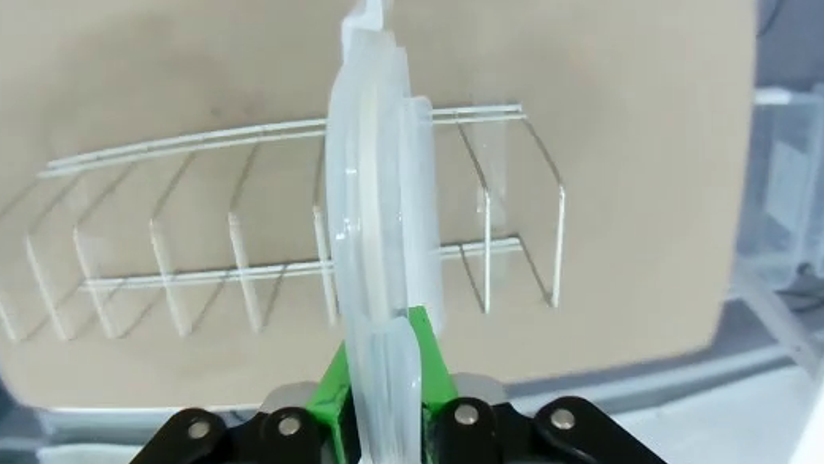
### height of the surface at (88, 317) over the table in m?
0.000

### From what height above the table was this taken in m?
0.320

